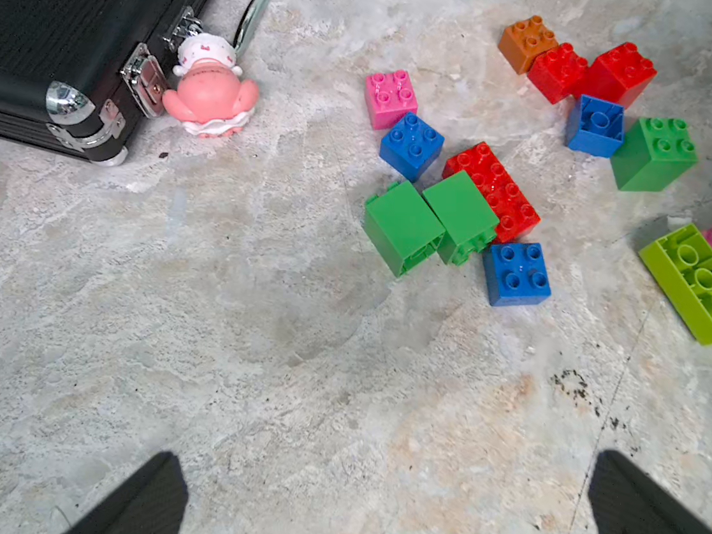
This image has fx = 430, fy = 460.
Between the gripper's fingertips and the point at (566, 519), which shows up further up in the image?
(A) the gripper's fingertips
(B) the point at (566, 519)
A
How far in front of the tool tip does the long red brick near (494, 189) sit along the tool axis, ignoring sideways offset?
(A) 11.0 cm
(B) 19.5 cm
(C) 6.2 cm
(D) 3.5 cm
B
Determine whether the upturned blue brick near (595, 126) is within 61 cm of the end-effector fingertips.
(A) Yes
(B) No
A
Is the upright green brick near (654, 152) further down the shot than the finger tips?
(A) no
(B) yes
A
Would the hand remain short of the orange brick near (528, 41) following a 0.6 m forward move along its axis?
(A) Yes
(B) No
B
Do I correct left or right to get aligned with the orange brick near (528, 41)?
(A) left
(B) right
B
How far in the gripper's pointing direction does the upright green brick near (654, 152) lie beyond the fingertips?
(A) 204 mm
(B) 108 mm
A
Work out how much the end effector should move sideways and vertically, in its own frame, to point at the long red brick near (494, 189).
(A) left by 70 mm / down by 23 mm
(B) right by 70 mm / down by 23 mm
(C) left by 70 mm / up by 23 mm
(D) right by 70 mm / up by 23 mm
B
